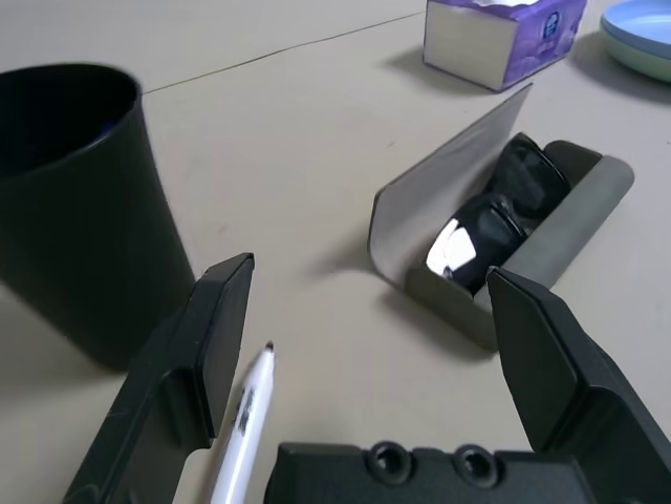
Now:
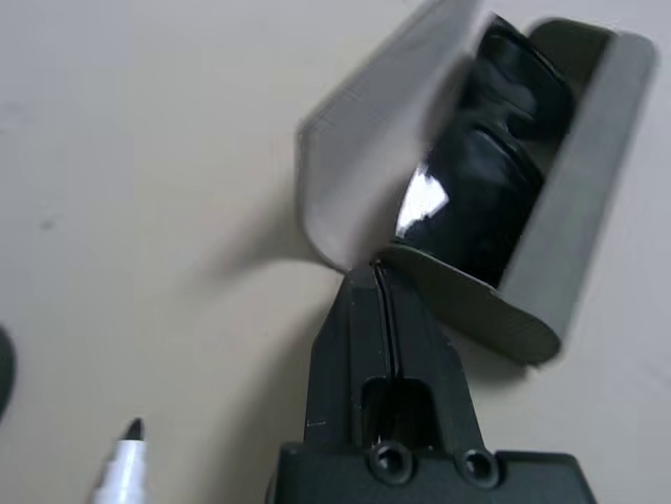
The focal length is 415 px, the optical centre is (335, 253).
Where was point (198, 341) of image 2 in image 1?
[299, 307]
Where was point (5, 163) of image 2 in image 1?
[194, 188]
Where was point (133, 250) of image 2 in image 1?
[266, 251]
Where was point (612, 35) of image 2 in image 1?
[601, 157]
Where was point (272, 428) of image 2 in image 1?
[334, 359]
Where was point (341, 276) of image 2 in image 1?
[389, 286]
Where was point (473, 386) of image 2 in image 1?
[456, 358]
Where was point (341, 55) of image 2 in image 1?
[415, 144]
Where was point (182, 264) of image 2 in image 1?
[294, 263]
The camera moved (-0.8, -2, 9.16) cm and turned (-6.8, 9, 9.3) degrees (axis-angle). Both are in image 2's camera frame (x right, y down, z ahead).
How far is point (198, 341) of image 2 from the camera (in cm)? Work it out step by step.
In image 1: (299, 307)
Lens distortion: small
With the camera's turn undone = (299, 307) rotated by (6.8, -9, -9.3) degrees = (238, 269)
Disparity in y = 269 − 341 = -72 px
Pixels from centre = 269 − 253 = 16 px
Depth = (focal length × move down − pixels from centre × move ahead) ÷ disparity = (415 × (-2) − 16 × 9.16) ÷ (-72) = (-830 − 146.56) ÷ (-72) = -976.56 ÷ (-72) = 13.6 cm
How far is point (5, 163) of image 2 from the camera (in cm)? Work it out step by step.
In image 1: (194, 188)
Lens distortion: small
With the camera's turn undone = (194, 188) rotated by (6.8, -9, -9.3) degrees = (98, 162)
Disparity in x = 98 − 5 = 93 px
Pixels from centre = 98 − 335 = -237 px
Depth = (focal length × move right − pixels from centre × move ahead) ÷ disparity = (415 × (-0.8) − (-237) × 9.16) ÷ 93 = (-332 − (-2170.92)) ÷ 93 = 1838.92 ÷ 93 = 19.8 cm
